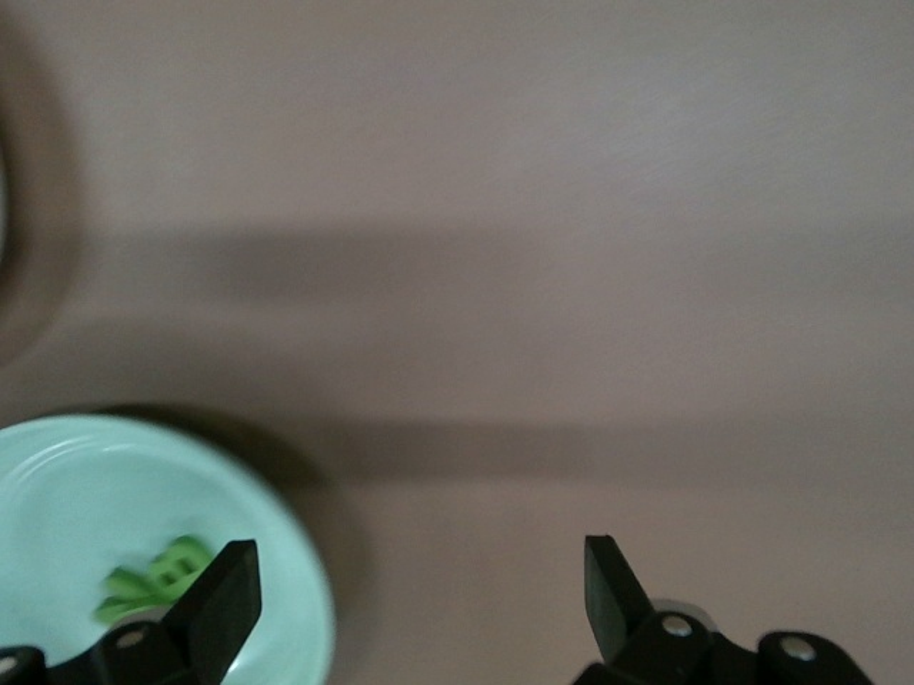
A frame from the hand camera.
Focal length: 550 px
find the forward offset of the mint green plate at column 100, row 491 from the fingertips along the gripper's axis About 9.6 centimetres
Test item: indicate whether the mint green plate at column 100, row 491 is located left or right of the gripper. Left
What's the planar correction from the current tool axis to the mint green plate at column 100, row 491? Left by 15.9 centimetres / down by 2.1 centimetres
